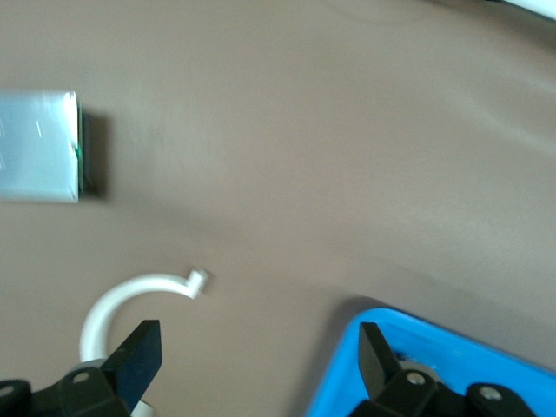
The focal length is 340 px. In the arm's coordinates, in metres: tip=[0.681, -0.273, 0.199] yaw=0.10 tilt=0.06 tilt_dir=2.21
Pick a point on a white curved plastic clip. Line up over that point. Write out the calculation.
White curved plastic clip: at (93, 347)
Where the gripper would land: (277, 262)
Error right in the picture ≈ -0.199 m
Error up in the picture ≈ -0.086 m
Picture right, in the arm's axes = (cos(yaw), sin(yaw)) = (cos(0.10), sin(0.10)) = (0.995, 0.100)
Picture up, in the arm's axes = (-sin(yaw), cos(yaw)) = (-0.100, 0.995)
Move = error right × picture right + error up × picture up = -0.199 × (0.995, 0.100) + (-0.086) × (-0.100, 0.995) = (-0.189, -0.105) m
Target = tip + move = (0.681, -0.273) + (-0.189, -0.105) = (0.492, -0.378) m
Length of the move = √((-0.189)² + (-0.105)²) = 0.216 m
Already lined up (within 0.02 m)? 0.216 ≥ 0.02, so no
